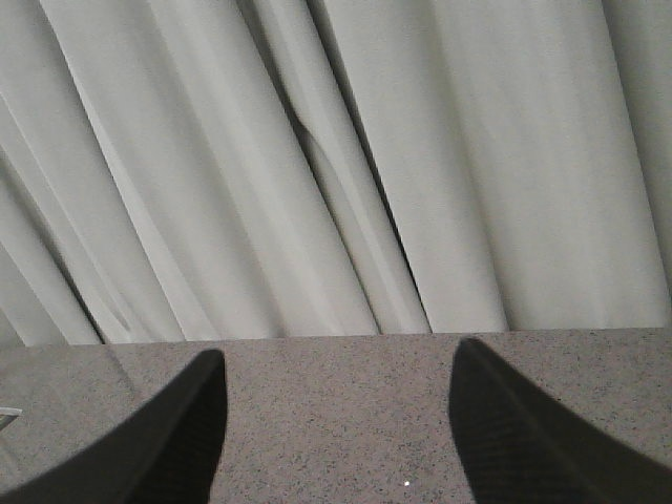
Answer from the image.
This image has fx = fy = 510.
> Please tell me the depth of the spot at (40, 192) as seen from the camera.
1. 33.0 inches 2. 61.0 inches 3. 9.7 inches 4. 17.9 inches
1
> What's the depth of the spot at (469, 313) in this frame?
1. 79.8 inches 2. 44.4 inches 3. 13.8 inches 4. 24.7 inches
4
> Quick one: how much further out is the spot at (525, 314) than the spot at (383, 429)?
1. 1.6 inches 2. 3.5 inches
2
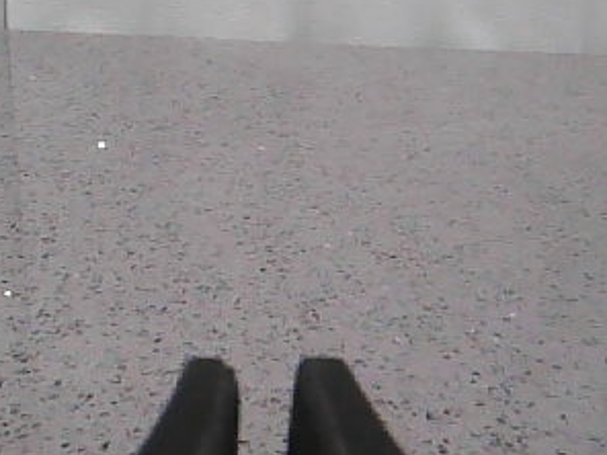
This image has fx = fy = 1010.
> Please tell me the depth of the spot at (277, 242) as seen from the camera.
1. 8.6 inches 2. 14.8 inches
2
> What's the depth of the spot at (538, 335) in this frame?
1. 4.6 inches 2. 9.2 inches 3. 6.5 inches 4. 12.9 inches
4
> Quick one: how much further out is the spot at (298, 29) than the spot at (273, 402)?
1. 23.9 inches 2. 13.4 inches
2
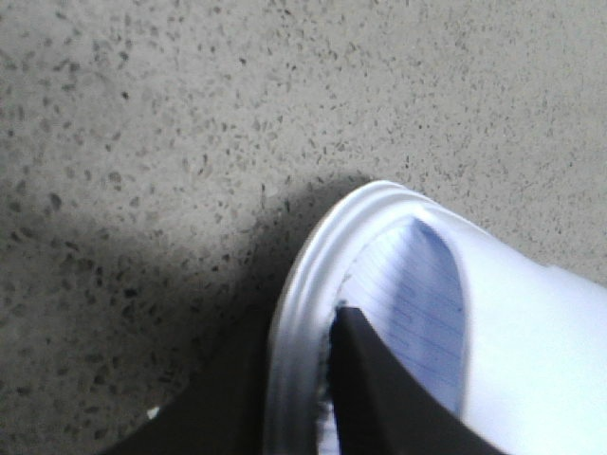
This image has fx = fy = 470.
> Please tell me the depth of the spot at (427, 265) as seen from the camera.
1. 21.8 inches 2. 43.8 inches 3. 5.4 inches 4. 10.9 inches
3
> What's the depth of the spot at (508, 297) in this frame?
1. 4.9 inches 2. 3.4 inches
1
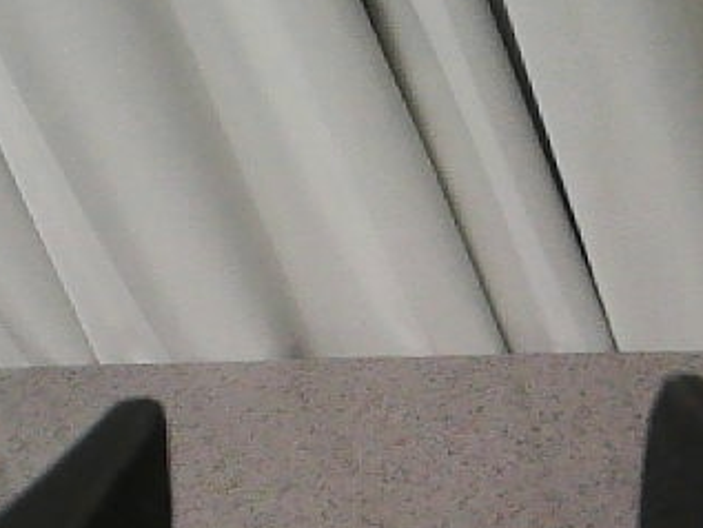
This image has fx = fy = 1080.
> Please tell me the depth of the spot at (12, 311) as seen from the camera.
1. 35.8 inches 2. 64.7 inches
1
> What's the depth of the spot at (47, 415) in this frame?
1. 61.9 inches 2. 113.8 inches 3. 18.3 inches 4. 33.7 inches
4
